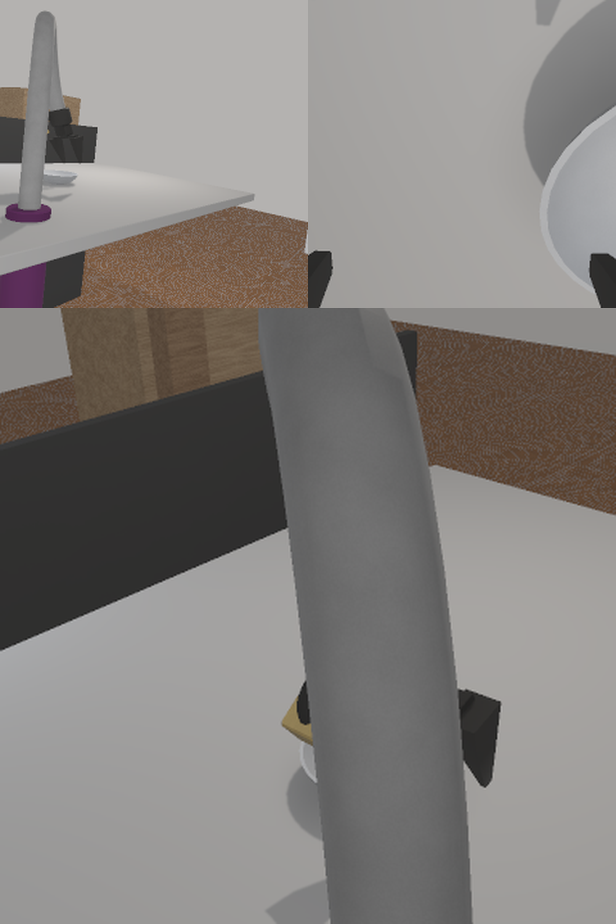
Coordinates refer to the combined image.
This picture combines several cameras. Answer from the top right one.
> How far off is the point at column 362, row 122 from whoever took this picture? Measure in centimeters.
That's 20.5 centimeters.
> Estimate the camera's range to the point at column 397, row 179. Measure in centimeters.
Roughly 22.5 centimeters.
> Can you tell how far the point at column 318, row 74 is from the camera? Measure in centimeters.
The depth is 19.1 centimeters.
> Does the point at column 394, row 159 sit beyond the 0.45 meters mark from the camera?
no
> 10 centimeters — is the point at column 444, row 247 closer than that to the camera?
no
